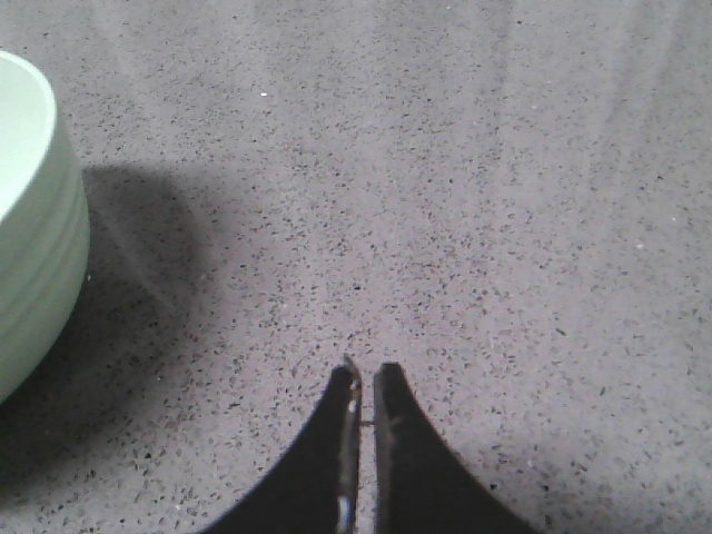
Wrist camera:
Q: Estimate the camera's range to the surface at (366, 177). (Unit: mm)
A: Roughly 304 millimetres.
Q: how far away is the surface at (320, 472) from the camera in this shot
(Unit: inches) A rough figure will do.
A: Roughly 3 inches.
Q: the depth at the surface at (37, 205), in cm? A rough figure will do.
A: Roughly 17 centimetres.
